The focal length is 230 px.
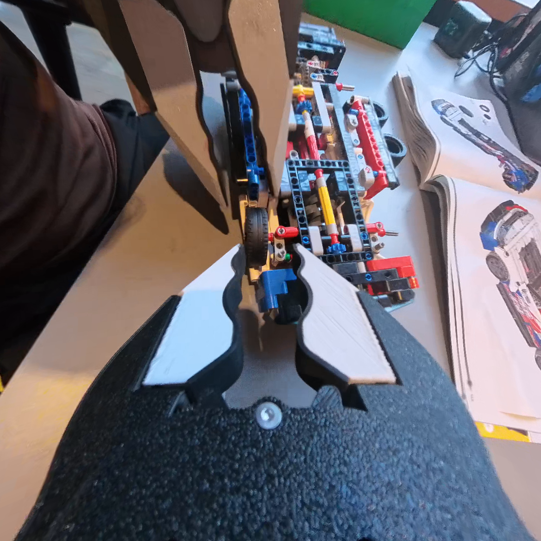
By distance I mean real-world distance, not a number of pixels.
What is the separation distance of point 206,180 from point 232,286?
0.08 meters

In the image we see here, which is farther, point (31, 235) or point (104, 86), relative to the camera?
point (104, 86)

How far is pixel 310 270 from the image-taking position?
0.361ft

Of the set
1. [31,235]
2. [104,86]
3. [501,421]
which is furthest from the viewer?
[104,86]

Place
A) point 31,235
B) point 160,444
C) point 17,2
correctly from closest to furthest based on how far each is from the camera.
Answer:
point 160,444 → point 31,235 → point 17,2

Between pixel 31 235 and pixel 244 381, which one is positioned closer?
pixel 244 381

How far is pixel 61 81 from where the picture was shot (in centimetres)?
43.7

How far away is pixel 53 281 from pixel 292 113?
0.984 ft

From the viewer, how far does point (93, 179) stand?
0.894 ft

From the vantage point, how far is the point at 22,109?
19.8 centimetres

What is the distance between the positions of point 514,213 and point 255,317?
30.7cm

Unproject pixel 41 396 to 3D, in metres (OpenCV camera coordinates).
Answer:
(-0.140, 0.077, 0.139)

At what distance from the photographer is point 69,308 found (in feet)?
0.53

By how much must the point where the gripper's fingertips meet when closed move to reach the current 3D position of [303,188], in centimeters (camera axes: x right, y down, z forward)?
(2.6, -4.8, 2.0)

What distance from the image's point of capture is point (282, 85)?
12.1 cm

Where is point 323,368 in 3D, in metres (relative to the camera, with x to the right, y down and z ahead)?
(0.016, 0.029, 0.067)

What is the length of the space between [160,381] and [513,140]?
608 millimetres

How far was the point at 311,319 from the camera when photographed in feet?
0.27

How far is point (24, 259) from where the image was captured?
8.70 inches

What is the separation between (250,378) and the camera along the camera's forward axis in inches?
6.47

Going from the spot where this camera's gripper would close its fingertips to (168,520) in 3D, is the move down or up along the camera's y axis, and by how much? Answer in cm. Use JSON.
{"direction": "down", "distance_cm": 5.6}

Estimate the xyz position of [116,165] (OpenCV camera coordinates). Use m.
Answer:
(-0.218, -0.150, 0.322)

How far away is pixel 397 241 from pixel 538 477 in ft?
0.70

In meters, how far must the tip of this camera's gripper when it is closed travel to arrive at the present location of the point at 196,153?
0.07

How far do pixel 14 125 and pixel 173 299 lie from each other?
0.24 metres

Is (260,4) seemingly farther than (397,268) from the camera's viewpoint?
No

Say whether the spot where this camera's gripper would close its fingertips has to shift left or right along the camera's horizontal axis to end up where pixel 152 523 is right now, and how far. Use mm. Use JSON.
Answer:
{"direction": "left", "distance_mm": 19}
